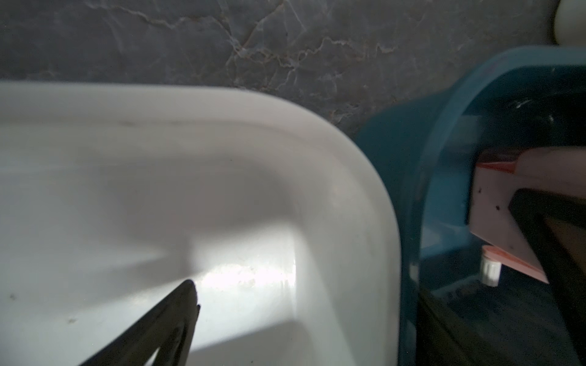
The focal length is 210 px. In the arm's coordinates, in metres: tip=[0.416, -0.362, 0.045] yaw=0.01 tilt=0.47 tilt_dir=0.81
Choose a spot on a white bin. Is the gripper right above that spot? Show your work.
White bin: pixel (159, 186)
Spot straight below the gripper: (280, 263)
Error right in the image: about -0.057 m
Error up in the image: about 0.047 m
Image right, in the arm's axes = (cos(yaw), sin(yaw)) = (cos(0.01), sin(0.01)) = (1.000, 0.010)
Image up, in the arm's axes = (-sin(yaw), cos(yaw)) = (-0.010, 1.000)
Move = error right * image right + error up * image up = -0.057 * (1.000, 0.010) + 0.047 * (-0.010, 1.000) = (-0.057, 0.046) m
Goal = tip + move = (0.416, -0.362) + (-0.057, 0.046) = (0.359, -0.316) m
Distance to move = sqrt((-0.057)^2 + 0.046^2) = 0.073 m
Lined up (within 0.02 m)? 0.073 >= 0.02, so no
